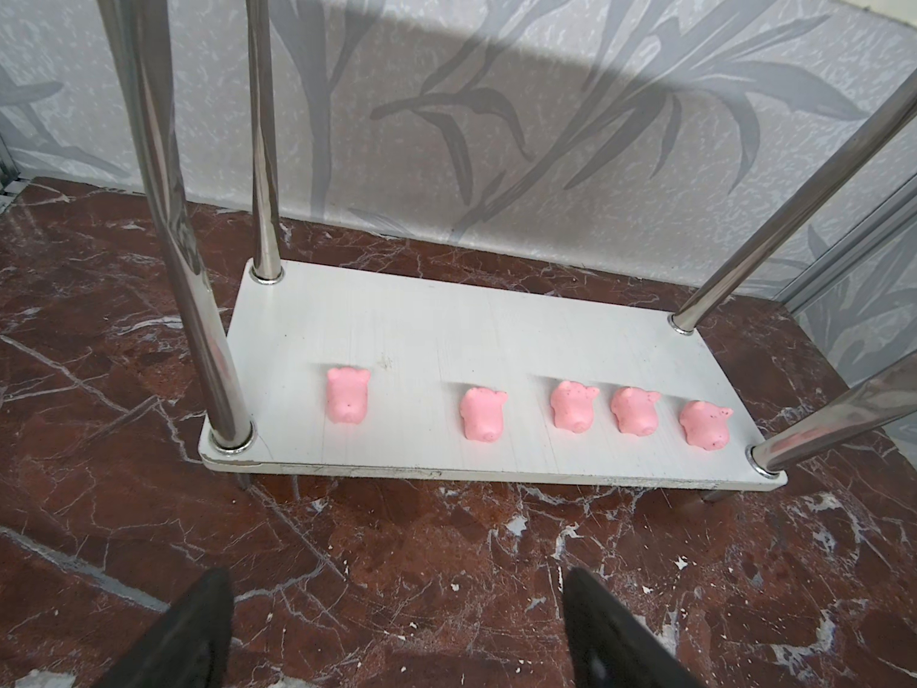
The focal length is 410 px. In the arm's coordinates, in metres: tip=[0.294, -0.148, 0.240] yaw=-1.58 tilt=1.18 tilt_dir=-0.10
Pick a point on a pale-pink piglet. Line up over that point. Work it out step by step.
Pale-pink piglet: at (631, 404)
Going straight down, the gripper lands at: (317, 685)
Offset right in the image: about 0.237 m
Offset up in the image: about 0.176 m
Image right, in the arm's axes = (cos(yaw), sin(yaw)) = (cos(-1.58), sin(-1.58)) = (-0.009, -1.000)
Image up, in the arm's axes = (-sin(yaw), cos(yaw)) = (1.000, -0.009)
Move = offset right * image right + offset up * image up = 0.237 * (-0.009, -1.000) + 0.176 * (1.000, -0.009) = (0.174, -0.239) m
Goal = tip + move = (0.294, -0.148) + (0.174, -0.239) = (0.468, -0.387) m
Length of the move = sqrt(0.174^2 + (-0.239)^2) = 0.296 m
Lined up to begin with (within 0.02 m)? 0.296 >= 0.02, so no
